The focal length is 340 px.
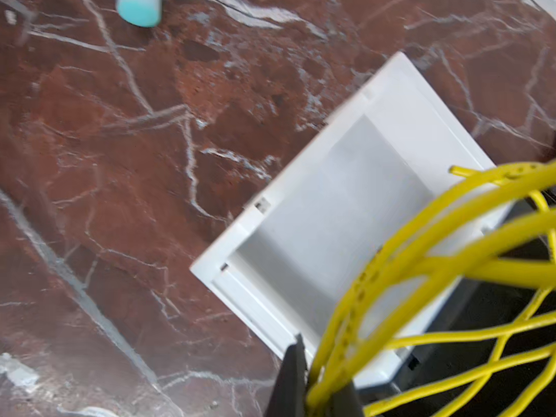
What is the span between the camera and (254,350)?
27.1 centimetres

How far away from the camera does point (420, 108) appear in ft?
0.675

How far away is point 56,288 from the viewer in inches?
9.89

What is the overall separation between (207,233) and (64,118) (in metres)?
0.121

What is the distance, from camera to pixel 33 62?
24.5 cm

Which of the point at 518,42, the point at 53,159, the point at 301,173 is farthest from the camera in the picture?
the point at 518,42

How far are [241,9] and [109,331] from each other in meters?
0.238

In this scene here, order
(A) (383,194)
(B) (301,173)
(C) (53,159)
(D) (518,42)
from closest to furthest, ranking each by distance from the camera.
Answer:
1. (B) (301,173)
2. (C) (53,159)
3. (A) (383,194)
4. (D) (518,42)

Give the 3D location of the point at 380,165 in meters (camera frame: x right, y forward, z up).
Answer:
(0.086, 0.277, 0.034)

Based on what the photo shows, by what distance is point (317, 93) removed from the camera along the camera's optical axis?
0.896ft

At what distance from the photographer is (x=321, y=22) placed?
0.893 ft

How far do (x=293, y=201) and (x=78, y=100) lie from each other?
165 millimetres

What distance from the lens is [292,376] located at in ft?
0.274

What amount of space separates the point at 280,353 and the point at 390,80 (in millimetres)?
177

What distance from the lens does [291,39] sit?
10.59 inches

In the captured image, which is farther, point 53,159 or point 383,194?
point 383,194

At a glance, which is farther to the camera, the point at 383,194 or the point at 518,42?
the point at 518,42

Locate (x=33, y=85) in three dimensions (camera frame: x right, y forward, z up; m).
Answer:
(-0.163, 0.245, 0.079)

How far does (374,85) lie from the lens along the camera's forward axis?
0.198 metres

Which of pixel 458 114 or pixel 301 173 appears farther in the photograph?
pixel 458 114

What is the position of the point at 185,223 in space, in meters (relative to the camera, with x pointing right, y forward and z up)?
(-0.065, 0.262, -0.009)

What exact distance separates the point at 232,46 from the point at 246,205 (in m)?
0.116

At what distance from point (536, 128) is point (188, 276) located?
0.339 m
